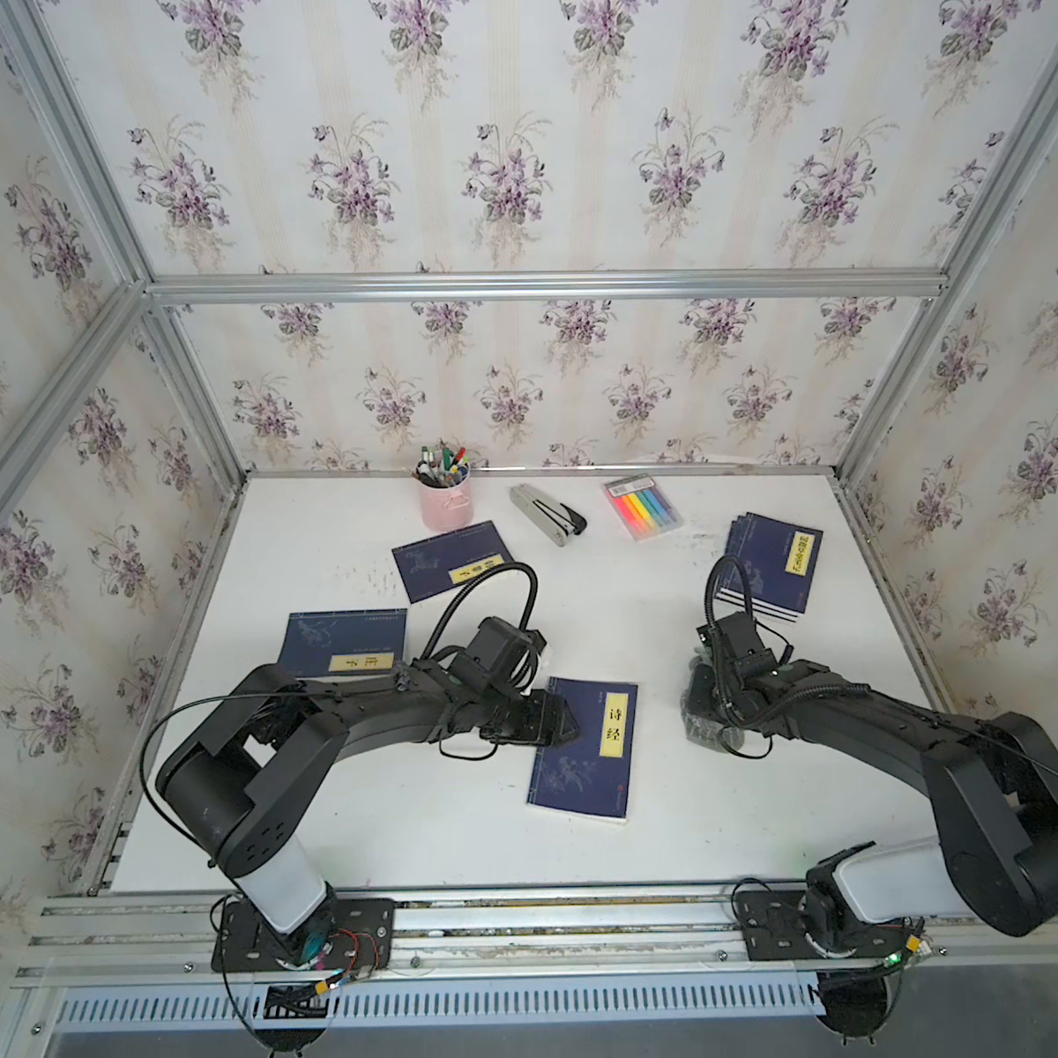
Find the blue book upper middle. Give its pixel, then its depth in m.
(780, 555), 1.082 m
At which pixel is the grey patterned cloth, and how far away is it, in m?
(702, 731), 0.901 m
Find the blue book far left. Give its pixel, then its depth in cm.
(324, 644), 98.4 cm
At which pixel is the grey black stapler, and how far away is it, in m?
(558, 527), 1.120 m
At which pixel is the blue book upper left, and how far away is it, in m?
(433, 566), 1.086 m
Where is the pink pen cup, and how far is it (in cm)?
(446, 511), 108.1 cm
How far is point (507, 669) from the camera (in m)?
0.75
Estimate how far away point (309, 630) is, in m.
1.00
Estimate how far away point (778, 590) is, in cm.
103.0
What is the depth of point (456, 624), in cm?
74.7
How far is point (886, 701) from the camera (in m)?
0.57
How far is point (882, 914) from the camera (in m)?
0.61
